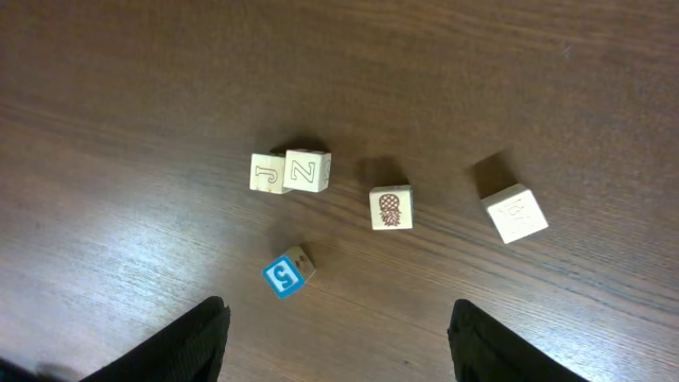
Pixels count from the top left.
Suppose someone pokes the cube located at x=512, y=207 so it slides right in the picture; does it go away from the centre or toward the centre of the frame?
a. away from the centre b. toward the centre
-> a. away from the centre
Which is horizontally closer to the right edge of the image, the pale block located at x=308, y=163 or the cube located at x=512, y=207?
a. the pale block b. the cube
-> b. the cube
